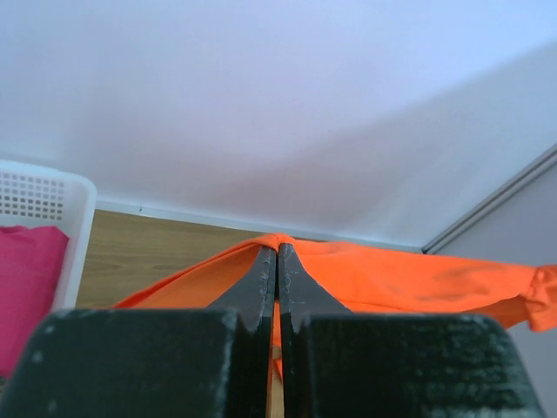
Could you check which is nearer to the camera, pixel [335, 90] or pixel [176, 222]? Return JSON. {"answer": "pixel [335, 90]"}
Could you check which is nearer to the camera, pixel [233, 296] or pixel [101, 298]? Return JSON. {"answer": "pixel [233, 296]"}
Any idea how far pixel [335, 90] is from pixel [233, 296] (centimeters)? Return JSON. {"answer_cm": 51.2}
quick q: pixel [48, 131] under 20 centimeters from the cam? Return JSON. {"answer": false}
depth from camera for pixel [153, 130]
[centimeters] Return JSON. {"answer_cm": 53.6}
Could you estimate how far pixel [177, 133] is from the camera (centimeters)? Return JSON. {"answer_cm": 55.0}
